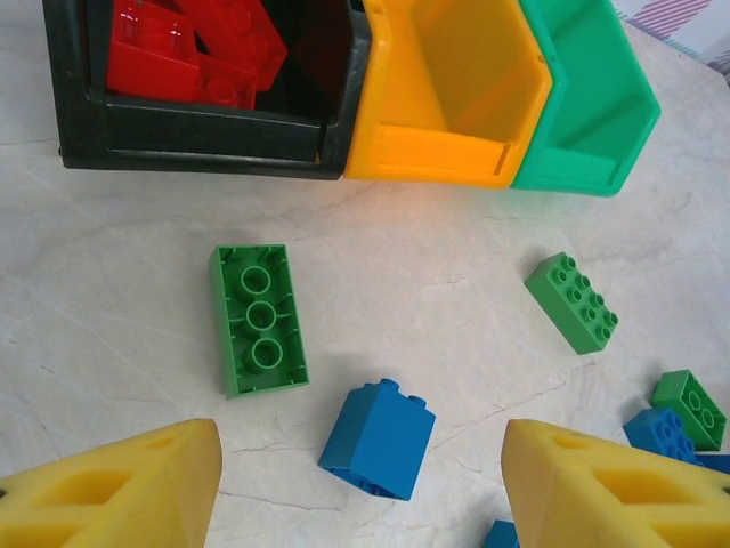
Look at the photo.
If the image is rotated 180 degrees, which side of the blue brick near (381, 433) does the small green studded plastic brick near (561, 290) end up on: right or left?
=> left
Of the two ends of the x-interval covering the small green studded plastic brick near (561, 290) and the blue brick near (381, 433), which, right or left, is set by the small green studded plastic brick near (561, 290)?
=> right
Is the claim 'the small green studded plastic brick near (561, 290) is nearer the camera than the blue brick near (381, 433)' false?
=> yes
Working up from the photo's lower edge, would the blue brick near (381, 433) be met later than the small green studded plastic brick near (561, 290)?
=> no
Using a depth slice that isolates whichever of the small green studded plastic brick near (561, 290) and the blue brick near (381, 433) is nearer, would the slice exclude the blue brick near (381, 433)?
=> no
